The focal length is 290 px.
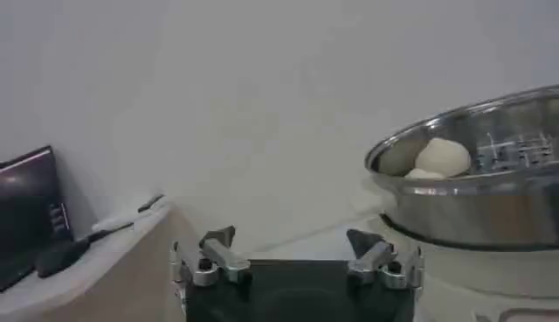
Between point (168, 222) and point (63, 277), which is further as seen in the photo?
point (168, 222)

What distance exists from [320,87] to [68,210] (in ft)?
2.474

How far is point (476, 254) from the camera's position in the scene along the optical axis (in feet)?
0.870

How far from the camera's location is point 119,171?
75.4cm

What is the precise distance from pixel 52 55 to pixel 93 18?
0.141m

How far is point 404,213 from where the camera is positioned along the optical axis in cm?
31.7

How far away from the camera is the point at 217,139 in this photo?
712 mm

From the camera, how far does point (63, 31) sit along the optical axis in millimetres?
678

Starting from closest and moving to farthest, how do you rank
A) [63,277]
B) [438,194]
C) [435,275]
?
[438,194] → [435,275] → [63,277]

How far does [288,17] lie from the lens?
626 millimetres

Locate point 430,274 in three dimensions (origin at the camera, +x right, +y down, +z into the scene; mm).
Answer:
(179, 132, 335)

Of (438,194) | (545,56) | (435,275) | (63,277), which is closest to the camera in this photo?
(438,194)

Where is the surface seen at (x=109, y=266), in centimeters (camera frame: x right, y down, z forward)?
(-28.1, 17.6, 47.9)

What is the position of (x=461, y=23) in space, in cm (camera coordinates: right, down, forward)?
(37.7, -28.2, 58.5)

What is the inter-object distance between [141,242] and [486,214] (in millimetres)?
718

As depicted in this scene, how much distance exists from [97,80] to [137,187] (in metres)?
0.282

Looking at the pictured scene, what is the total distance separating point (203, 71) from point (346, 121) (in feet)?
1.156

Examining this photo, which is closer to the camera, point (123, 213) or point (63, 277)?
point (63, 277)

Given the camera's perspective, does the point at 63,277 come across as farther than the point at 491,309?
Yes

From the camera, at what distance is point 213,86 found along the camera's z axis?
68.0cm

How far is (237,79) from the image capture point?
2.201 feet

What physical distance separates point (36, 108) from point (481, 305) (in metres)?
0.974

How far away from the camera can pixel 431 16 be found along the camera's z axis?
58.9 cm
